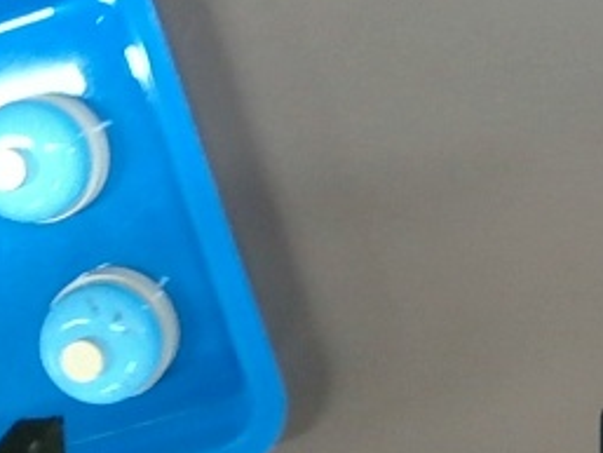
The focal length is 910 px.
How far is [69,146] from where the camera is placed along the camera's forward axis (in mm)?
436

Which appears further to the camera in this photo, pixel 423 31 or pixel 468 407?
pixel 468 407

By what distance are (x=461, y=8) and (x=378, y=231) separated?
116mm

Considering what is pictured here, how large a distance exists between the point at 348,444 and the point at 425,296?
0.288ft

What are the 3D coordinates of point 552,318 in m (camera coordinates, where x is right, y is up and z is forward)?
(0.123, -0.044, 0.444)

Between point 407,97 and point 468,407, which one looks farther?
point 468,407

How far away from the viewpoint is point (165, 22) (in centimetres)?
44.3

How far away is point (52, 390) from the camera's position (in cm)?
49.9

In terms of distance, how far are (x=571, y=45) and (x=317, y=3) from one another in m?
0.122

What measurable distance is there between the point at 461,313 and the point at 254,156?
0.419 feet

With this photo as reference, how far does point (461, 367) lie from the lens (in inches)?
18.04

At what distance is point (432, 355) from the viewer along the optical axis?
460 millimetres

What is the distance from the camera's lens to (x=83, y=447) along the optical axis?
0.499 m

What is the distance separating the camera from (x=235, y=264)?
433mm

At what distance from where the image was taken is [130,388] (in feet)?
1.494

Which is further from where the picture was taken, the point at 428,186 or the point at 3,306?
the point at 3,306

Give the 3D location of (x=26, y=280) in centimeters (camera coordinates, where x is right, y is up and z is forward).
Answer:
(-13.9, -2.6, 48.7)

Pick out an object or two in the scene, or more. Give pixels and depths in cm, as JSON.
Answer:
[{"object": "bells", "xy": [36, 163], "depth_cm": 43.1}, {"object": "tray", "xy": [219, 235], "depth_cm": 43.1}]
